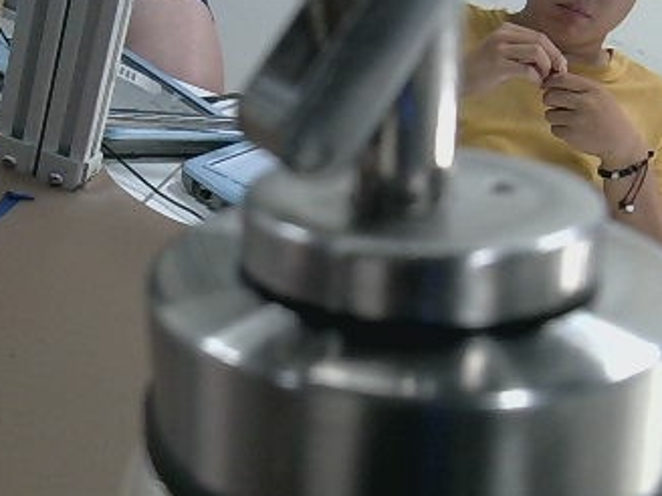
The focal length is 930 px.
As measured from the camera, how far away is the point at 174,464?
9.48 inches

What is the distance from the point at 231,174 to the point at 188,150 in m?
0.084

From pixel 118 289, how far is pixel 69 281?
27 millimetres

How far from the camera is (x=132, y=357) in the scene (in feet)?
1.532

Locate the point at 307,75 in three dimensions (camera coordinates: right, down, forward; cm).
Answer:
(-0.5, -3.6, 19.9)

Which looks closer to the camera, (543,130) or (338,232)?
(338,232)

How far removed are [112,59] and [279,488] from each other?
42.3cm

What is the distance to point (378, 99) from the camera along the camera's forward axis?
19.8 centimetres

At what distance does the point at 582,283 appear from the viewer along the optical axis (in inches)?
9.67

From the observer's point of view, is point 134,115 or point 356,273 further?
point 134,115

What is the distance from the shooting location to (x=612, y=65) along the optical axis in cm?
148.6

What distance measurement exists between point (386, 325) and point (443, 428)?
27 mm

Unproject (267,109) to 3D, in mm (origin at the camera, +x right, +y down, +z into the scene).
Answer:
(-14, -30, 204)

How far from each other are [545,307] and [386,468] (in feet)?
0.197

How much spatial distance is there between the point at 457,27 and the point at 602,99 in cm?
112.7

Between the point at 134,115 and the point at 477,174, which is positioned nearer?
the point at 477,174

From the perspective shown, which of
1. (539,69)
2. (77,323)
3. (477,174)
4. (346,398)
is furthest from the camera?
(539,69)

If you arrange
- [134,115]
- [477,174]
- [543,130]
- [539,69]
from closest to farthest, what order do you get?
[477,174]
[134,115]
[539,69]
[543,130]

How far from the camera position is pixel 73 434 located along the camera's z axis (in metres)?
0.399

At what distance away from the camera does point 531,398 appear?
22.2 cm

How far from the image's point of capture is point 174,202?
909 mm

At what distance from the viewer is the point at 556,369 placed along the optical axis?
0.232 metres

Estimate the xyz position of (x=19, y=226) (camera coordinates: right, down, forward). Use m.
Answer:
(-0.185, -0.013, 0.550)
